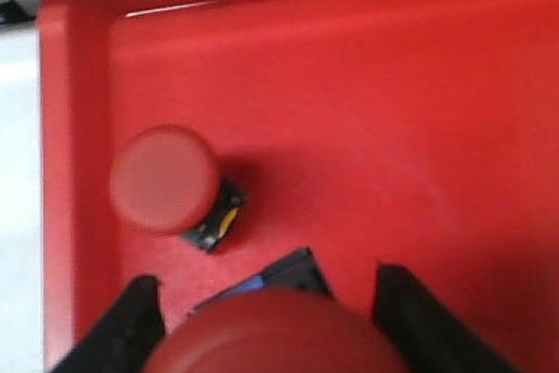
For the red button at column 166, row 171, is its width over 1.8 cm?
yes
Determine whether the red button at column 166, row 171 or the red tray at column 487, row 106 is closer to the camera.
The red button is closest.
